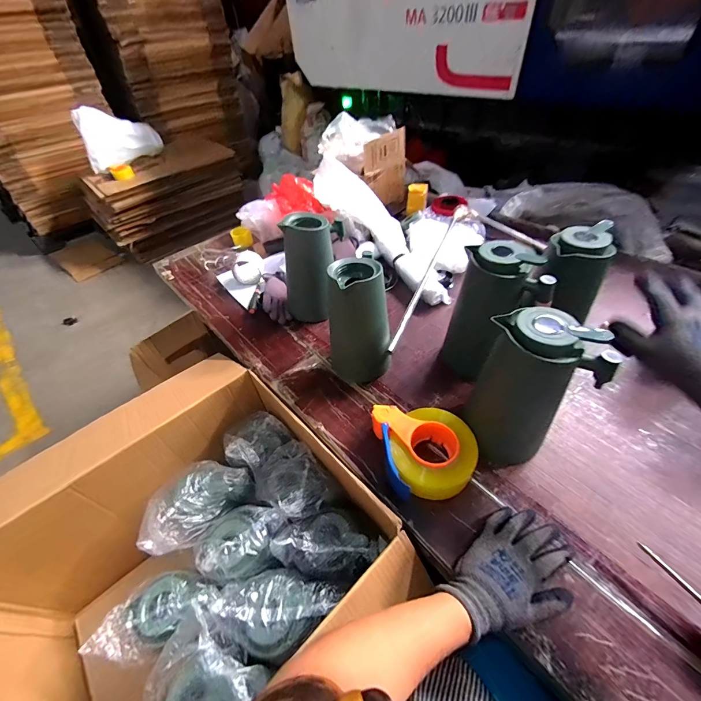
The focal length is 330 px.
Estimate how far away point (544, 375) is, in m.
0.443
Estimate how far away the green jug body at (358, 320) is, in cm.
63.4
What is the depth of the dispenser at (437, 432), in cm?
54.8
